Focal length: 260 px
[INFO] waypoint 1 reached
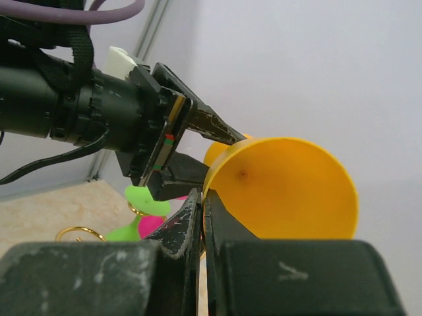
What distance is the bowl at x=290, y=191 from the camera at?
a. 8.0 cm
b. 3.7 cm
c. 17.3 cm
c
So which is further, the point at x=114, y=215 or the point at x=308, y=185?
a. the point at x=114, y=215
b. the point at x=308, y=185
a
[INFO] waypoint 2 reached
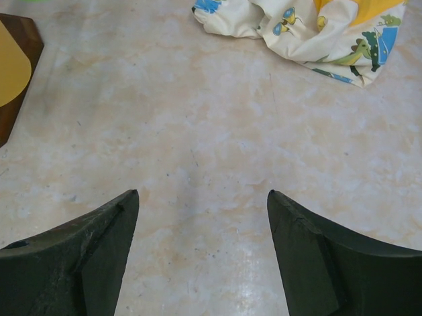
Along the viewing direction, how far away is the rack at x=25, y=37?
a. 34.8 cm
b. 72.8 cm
a
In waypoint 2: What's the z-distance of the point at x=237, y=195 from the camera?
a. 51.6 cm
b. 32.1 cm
b
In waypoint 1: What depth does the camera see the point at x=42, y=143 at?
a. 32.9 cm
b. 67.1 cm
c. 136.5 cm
b
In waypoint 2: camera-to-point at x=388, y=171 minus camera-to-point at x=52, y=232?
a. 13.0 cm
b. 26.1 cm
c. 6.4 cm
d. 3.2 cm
b
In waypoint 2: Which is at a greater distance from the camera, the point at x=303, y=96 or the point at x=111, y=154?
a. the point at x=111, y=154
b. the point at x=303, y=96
b
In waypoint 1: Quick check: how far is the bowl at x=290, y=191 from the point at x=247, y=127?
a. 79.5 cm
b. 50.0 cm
b
